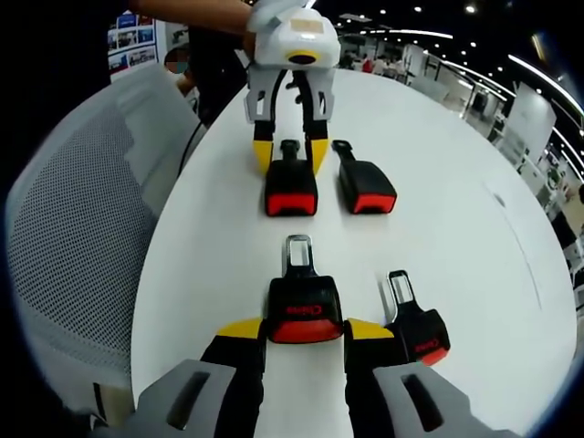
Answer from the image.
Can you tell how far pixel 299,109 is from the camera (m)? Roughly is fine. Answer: roughly 0.39 m
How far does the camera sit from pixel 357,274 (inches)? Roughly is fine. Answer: roughly 6 in
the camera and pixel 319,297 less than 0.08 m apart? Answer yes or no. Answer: no
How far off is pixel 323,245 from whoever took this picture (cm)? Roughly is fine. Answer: roughly 18 cm
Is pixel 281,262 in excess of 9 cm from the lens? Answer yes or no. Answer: yes
